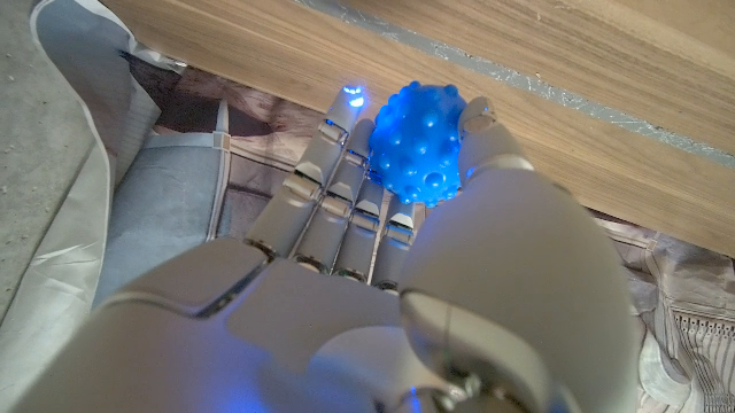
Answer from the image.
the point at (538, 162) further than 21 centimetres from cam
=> yep
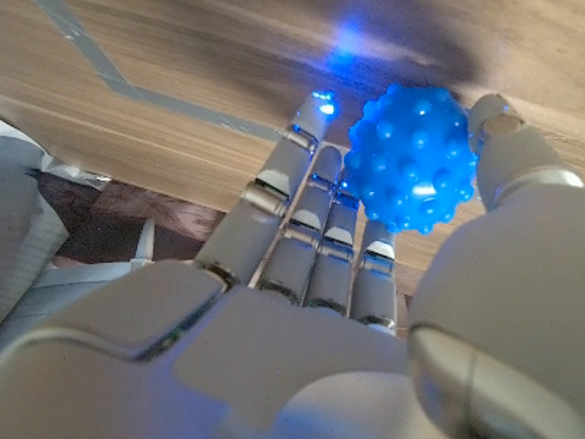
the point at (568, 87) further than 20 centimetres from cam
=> nope
